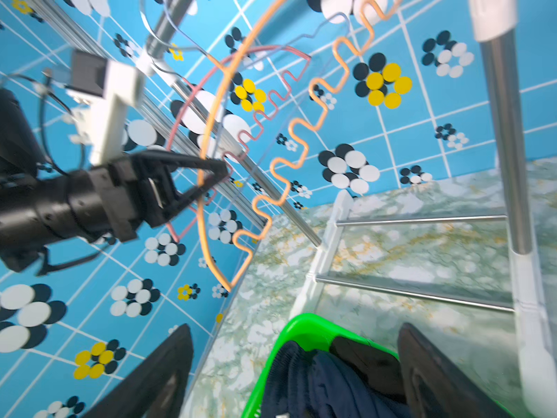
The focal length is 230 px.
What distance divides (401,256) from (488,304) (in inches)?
7.01

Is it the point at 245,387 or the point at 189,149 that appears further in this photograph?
the point at 189,149

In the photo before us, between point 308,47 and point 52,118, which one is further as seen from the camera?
point 52,118

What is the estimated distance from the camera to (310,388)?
1.109ft

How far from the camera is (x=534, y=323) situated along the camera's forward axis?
0.941 feet

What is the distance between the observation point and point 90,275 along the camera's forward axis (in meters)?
0.624

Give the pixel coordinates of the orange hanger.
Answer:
(306,155)

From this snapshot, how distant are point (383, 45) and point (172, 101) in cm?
59.9

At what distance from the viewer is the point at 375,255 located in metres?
0.551

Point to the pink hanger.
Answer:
[267,105]

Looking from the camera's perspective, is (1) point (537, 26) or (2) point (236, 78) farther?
(2) point (236, 78)

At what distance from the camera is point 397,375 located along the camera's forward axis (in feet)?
0.951

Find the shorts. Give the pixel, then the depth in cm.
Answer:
(321,380), 33.0 cm

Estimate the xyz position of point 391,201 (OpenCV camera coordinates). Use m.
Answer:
(0.306, -0.019, 0.619)

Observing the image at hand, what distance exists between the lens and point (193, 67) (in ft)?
2.008

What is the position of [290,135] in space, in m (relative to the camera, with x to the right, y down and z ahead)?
(0.036, -0.193, 0.650)

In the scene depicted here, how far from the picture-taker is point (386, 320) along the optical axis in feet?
1.467

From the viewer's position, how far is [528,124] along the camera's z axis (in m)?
0.416

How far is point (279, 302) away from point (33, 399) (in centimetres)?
56.2

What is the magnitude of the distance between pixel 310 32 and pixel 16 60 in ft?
2.292
